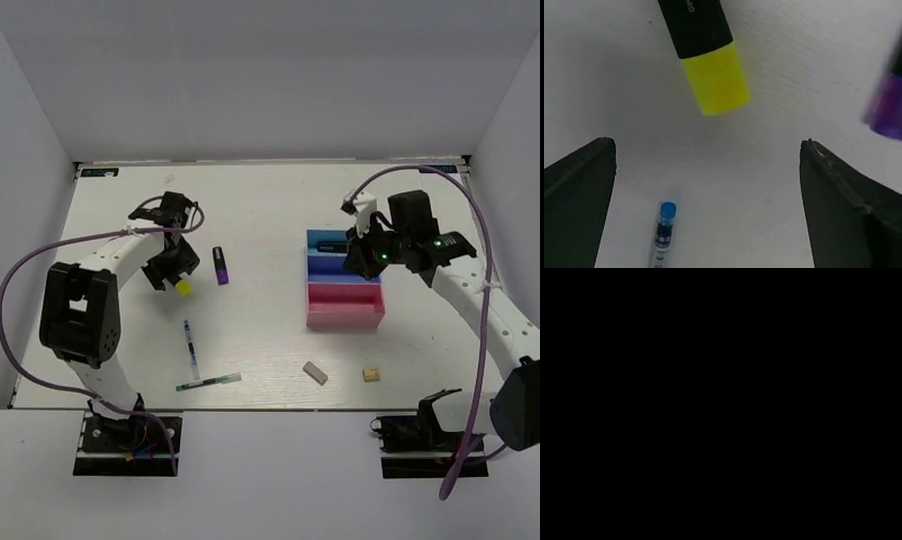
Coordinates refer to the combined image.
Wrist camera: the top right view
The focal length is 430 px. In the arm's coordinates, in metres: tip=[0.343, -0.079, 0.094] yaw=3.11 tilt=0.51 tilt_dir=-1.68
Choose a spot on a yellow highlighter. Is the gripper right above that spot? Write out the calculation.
Yellow highlighter: pixel (691, 15)
Where the gripper would land: (704, 88)
Error right in the image ≈ -0.006 m
Error up in the image ≈ 0.035 m
Image right, in the arm's axes = (cos(yaw), sin(yaw)) = (cos(3.11), sin(3.11)) = (-1.000, 0.032)
Image up, in the arm's axes = (-sin(yaw), cos(yaw)) = (-0.032, -1.000)
Move = error right × image right + error up × image up = -0.006 × (-1.000, 0.032) + 0.035 × (-0.032, -1.000) = (0.005, -0.035) m
New position = tip + move = (0.343, -0.079) + (0.005, -0.035) = (0.348, -0.114) m
Length of the move = √(0.005² + (-0.035)²) = 0.035 m
Lined up (within 0.02 m)? 0.035 ≥ 0.02, so no
